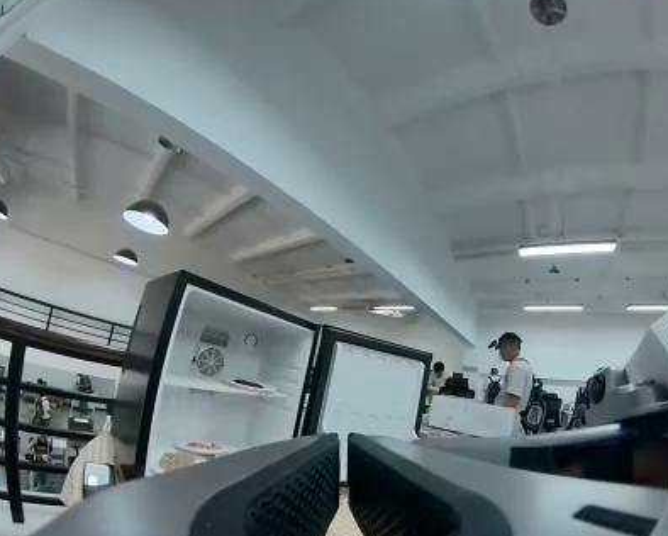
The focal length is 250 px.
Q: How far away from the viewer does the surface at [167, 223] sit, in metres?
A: The surface at [167, 223] sits about 2.493 m away.
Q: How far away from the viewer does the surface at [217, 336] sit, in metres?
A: The surface at [217, 336] sits about 0.697 m away.
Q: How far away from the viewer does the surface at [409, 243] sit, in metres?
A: The surface at [409, 243] sits about 3.023 m away.
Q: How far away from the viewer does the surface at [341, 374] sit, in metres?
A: The surface at [341, 374] sits about 0.677 m away.
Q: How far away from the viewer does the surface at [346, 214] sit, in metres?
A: The surface at [346, 214] sits about 2.195 m away.
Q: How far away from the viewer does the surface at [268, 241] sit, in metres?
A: The surface at [268, 241] sits about 4.964 m away.
